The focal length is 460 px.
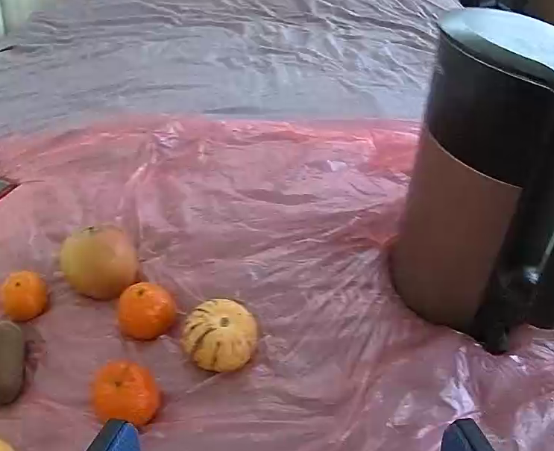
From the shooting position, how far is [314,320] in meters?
0.344

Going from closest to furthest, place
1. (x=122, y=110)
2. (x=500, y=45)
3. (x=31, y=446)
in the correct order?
1. (x=500, y=45)
2. (x=31, y=446)
3. (x=122, y=110)

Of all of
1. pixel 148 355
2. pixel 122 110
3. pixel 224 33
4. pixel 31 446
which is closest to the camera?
pixel 31 446

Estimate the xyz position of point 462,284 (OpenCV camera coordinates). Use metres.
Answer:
(0.141, 0.042, 0.327)

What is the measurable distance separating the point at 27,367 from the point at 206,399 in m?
0.155

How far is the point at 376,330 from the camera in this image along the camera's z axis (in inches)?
13.24

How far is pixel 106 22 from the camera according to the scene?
1.208 meters

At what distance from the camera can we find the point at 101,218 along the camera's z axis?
44.5 centimetres

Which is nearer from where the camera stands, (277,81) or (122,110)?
(122,110)

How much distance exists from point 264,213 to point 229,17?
0.945 m

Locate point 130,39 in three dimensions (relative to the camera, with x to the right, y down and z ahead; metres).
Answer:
(-0.376, -0.496, 1.085)

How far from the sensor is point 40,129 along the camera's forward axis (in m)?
0.655

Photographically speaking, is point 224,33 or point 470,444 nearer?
point 470,444

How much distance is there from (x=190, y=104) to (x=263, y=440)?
0.535m

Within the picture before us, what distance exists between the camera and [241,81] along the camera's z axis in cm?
76.3

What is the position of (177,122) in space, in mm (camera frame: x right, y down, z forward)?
(-124, -133, 560)

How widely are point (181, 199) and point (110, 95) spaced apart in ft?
1.261

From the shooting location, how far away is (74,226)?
439 millimetres

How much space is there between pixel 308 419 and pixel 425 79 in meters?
0.733

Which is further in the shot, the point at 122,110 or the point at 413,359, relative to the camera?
the point at 122,110

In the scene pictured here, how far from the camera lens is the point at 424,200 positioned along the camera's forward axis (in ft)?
1.078

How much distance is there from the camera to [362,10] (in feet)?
4.052

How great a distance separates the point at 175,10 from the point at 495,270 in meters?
1.249
